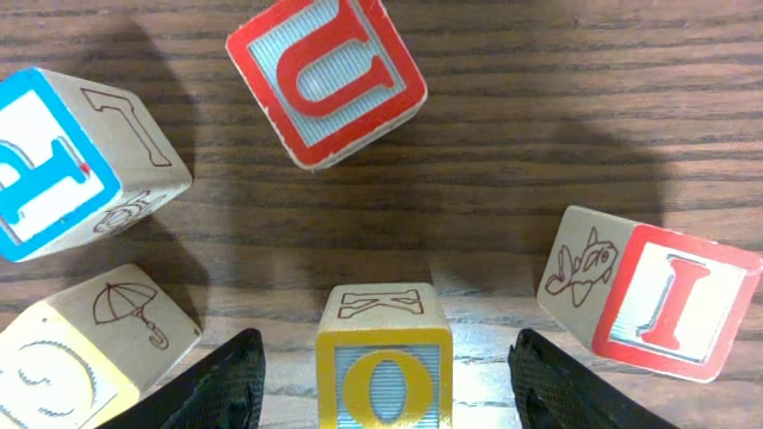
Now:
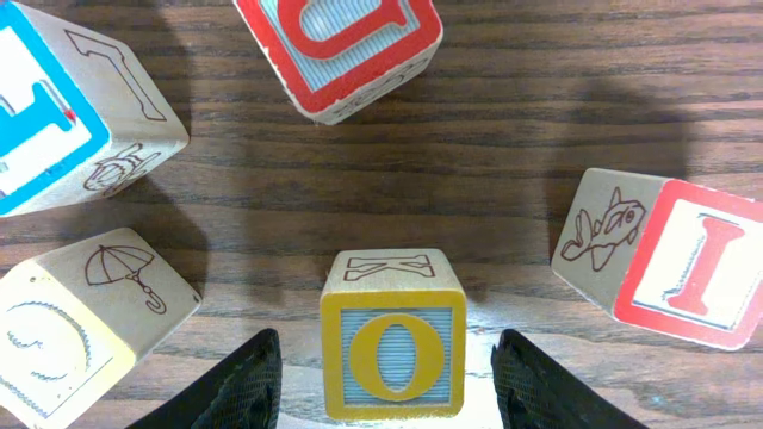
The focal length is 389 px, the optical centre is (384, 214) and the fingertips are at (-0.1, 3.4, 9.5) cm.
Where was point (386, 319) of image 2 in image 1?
[377, 355]
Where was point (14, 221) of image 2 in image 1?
[26, 262]
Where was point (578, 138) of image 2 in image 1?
[559, 178]
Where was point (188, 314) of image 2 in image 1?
[189, 346]
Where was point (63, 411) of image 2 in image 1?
out of view
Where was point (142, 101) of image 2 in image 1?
[150, 149]
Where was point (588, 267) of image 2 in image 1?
[569, 302]
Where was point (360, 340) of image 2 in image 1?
[353, 375]
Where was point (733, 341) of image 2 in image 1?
[705, 374]
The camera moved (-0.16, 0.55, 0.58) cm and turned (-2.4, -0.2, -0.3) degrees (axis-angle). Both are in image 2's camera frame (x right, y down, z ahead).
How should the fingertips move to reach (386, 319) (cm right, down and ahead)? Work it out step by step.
Match in image 1: (377, 355)
Lens distortion: small
Corrected for the turn = (377, 355) rotated by (2.4, 0.2, 0.3) degrees = (378, 337)
Parallax in y = 337 - 319 = 18 px
Pixels from centre = 337 - 214 = 123 px
Depth = (focal length × move down - pixels from centre × move ahead) / parallax = (389 × 0.55 - 123 × 0.58) / 18 = (213.95 - 71.34) / 18 = 142.61 / 18 = 7.9 cm
Right of the camera = (x - centre x) × depth / focal length = (386 - 384) × 7.9 / 389 = 0.0 cm
Down from the camera = (y - centre y) × depth / focal length = (319 - 214) × 7.9 / 389 = 2.1 cm
Offset = (right, down, depth) - fingertips = (0.0, 2.1, 7.9) - (-0.1, 3.4, 9.5) = (0.1, -1.3, -1.6) cm
Would the fingertips close on that exact spot? no
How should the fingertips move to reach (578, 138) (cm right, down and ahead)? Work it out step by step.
Match in image 1: (559, 178)
Lens distortion: small
Corrected for the turn = (559, 178) rotated by (2.4, 0.2, 0.3) degrees = (562, 162)
Parallax in y = 162 - 138 = 24 px
Pixels from centre = 162 - 214 = -52 px
Depth = (focal length × move down - pixels from centre × move ahead) / parallax = (389 × 0.55 - (-52) × 0.58) / 24 = (213.95 - (-30.16)) / 24 = 244.11 / 24 = 10.2 cm
Right of the camera = (x - centre x) × depth / focal length = (578 - 384) × 10.2 / 389 = 5.1 cm
Down from the camera = (y - centre y) × depth / focal length = (138 - 214) × 10.2 / 389 = -2.0 cm
Offset = (right, down, depth) - fingertips = (5.1, -2.0, 10.2) - (-0.1, 3.4, 9.5) = (5.2, -5.4, 0.7) cm
Would the fingertips close on that exact spot? no
